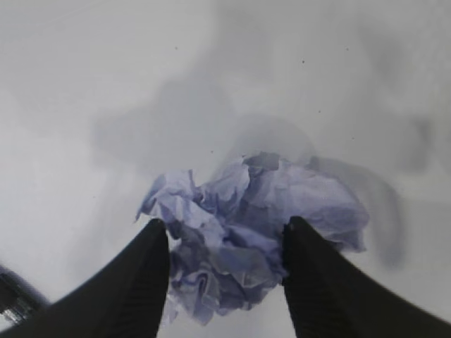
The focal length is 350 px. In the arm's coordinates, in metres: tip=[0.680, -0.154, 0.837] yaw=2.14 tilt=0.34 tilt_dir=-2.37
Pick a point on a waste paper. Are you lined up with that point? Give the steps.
Waste paper: pixel (249, 229)
Spot straight below the gripper: (223, 228)
Error right in the image ≈ 0.009 m
Error up in the image ≈ 0.003 m
Image right, in the arm's axes = (cos(yaw), sin(yaw)) = (cos(2.14), sin(2.14)) = (-0.539, 0.842)
Image up, in the arm's axes = (-sin(yaw), cos(yaw)) = (-0.842, -0.539)
Move = error right · image right + error up · image up = 0.009 · (-0.539, 0.842) + 0.003 · (-0.842, -0.539) = (-0.007, 0.006) m
Target = tip + move = (0.680, -0.154) + (-0.007, 0.006) = (0.673, -0.148) m
Length of the move = √((-0.007)² + 0.006²) = 0.009 m
Lined up (within 0.02 m)? 0.009 < 0.02, so yes
